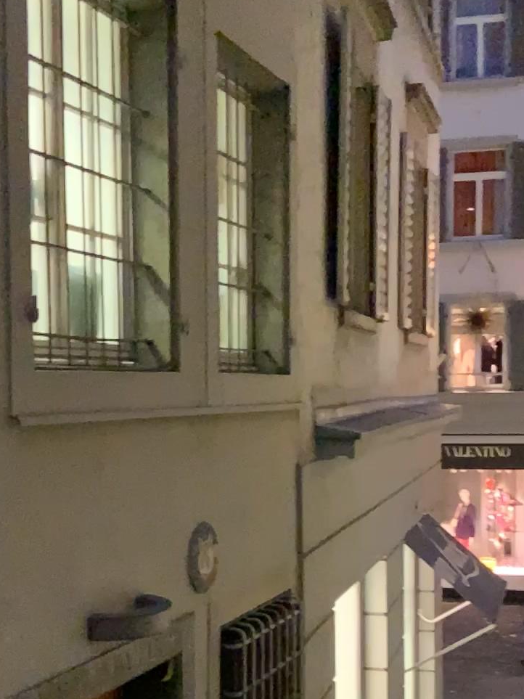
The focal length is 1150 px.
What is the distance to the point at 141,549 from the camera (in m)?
4.06

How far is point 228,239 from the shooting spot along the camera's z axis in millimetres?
5043

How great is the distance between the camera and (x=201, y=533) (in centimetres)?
456

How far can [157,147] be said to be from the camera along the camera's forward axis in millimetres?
4447

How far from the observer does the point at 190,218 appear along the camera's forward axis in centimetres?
463

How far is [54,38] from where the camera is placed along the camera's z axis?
3.82 metres

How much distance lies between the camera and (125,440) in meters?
3.97

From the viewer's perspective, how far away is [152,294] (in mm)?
4395
